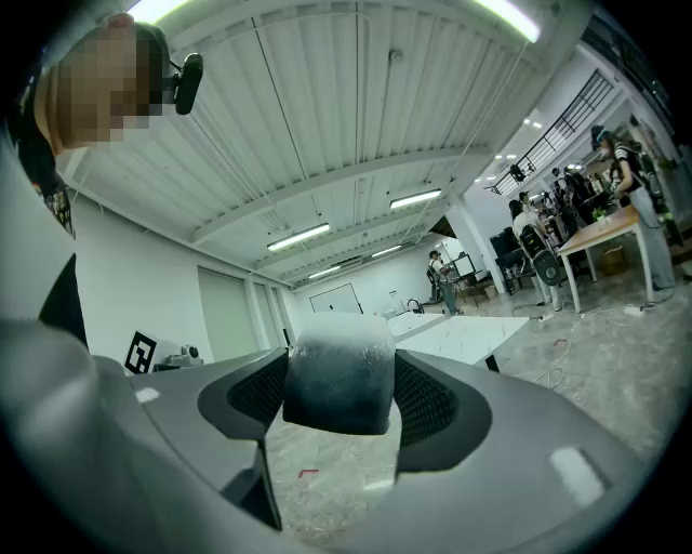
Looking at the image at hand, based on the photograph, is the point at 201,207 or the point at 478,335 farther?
the point at 201,207

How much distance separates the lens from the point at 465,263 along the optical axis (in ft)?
10.847

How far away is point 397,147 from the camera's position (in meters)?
1.951

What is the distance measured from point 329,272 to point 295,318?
1894 mm

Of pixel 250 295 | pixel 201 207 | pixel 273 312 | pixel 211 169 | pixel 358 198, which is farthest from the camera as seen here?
pixel 273 312

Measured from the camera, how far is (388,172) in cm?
243.1

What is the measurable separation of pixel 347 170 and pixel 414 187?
5.983 feet

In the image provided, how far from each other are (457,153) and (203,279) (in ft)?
16.642

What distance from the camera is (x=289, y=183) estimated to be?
2.019 m

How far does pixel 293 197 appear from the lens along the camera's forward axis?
203.6cm

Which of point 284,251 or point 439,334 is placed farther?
point 284,251

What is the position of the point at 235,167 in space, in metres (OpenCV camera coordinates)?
(-1.210, -1.168, 1.438)

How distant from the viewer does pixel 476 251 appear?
152.16 inches

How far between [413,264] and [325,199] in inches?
155.77

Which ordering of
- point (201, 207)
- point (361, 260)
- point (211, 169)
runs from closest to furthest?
point (211, 169)
point (201, 207)
point (361, 260)

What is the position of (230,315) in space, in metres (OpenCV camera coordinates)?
(-2.334, 0.905, 2.929)

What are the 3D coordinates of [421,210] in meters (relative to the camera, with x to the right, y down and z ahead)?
(2.067, -1.636, 3.962)

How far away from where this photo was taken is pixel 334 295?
14.391 ft

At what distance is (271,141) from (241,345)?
139.28 inches

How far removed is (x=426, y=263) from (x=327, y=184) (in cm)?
463.4

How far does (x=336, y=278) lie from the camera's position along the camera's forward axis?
533.1cm

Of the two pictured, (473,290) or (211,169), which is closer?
(211,169)

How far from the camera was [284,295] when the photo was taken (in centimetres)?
514.4
